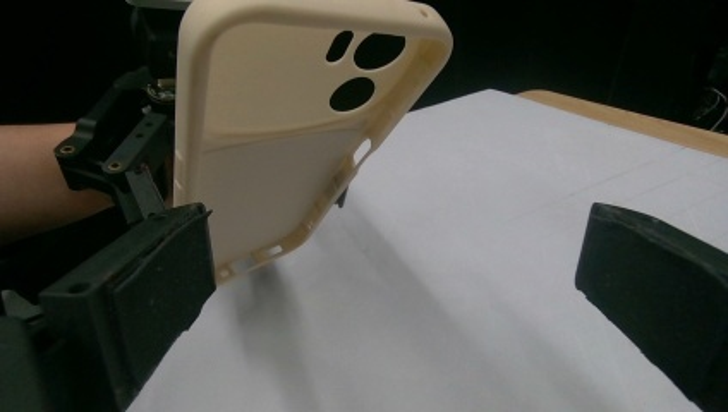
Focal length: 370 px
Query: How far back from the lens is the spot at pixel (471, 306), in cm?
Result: About 22.7 centimeters.
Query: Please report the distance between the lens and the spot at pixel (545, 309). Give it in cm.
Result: Roughly 21.8 centimeters from the viewpoint.
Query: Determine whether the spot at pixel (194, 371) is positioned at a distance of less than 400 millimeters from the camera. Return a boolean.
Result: True
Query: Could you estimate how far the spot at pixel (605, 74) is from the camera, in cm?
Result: About 121.3 centimeters from the camera.
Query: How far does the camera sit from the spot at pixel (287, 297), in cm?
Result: About 25.2 centimeters.
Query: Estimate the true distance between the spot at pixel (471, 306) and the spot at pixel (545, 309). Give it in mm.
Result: It comes to 42 millimeters.
